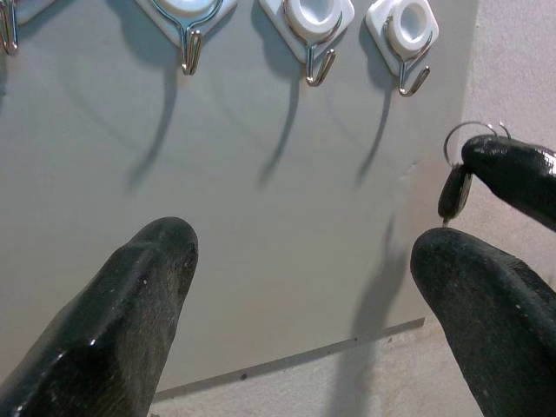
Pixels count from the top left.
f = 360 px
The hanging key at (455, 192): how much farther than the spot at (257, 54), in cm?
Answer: 3.6 centimetres.
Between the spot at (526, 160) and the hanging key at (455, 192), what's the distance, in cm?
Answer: 4.5 centimetres.
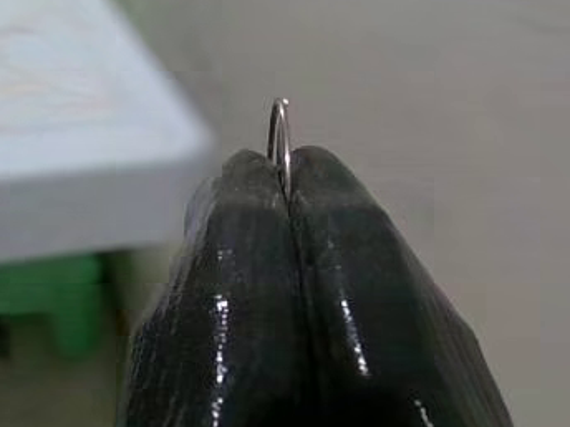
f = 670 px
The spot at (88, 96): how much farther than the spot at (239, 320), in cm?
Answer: 24.5 centimetres.
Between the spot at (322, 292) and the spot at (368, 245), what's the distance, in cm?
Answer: 0.7 centimetres.
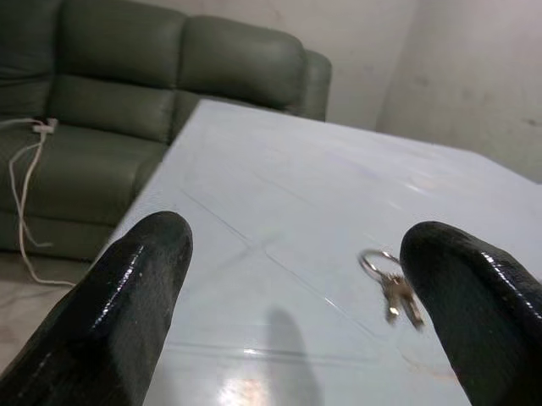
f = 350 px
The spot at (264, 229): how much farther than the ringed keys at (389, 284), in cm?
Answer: 4.1 centimetres.
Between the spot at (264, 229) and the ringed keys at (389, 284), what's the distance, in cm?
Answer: 10.9 centimetres.
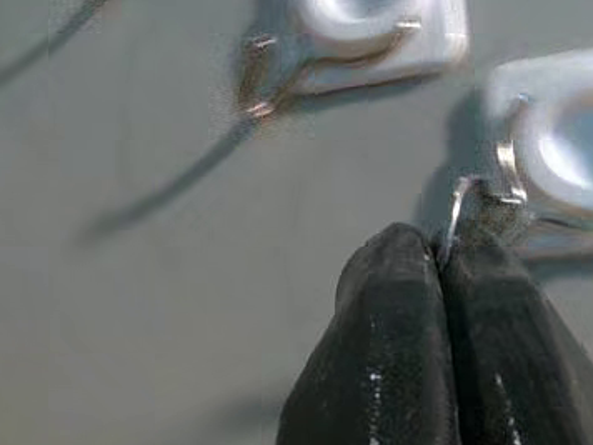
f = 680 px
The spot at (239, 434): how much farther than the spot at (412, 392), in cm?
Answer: 8.9 centimetres.
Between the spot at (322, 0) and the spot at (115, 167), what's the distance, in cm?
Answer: 6.6 centimetres.
